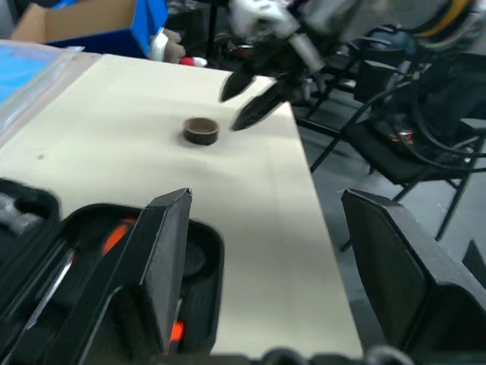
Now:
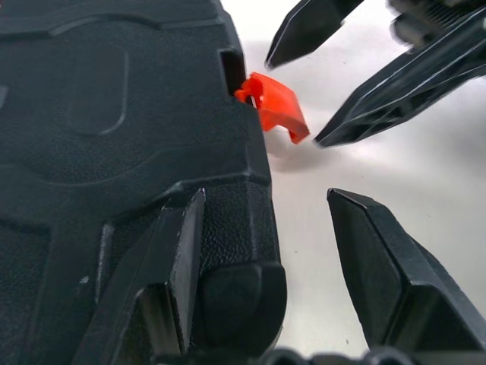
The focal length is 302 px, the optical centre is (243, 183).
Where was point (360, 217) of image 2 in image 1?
on the gripper
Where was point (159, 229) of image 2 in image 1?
on the gripper
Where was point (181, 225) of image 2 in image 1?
on the gripper
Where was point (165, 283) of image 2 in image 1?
on the gripper
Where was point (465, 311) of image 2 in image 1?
on the gripper
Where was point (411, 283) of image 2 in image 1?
on the gripper
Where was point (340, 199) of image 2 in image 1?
on the gripper
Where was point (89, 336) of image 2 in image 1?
on the gripper
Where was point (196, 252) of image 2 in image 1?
on the gripper
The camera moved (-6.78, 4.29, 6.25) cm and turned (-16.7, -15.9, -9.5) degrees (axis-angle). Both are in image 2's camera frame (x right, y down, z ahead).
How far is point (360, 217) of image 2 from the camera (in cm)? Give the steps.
Same point in image 1: it moves with the camera, so can't triangulate
Depth ≈ 8.1 cm
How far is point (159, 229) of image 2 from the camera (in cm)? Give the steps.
Same point in image 1: it moves with the camera, so can't triangulate
Depth ≈ 7.8 cm
